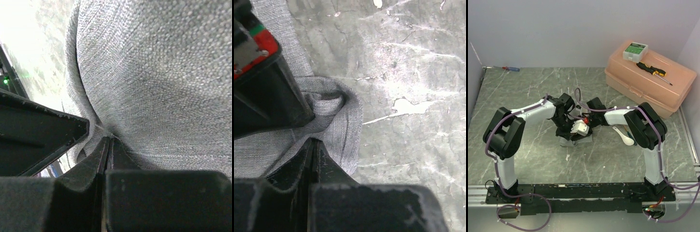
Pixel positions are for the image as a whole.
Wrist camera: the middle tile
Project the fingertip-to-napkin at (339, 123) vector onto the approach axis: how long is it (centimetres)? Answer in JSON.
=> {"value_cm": 1.6}
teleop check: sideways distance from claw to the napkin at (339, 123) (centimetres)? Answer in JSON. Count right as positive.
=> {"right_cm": 1.8}
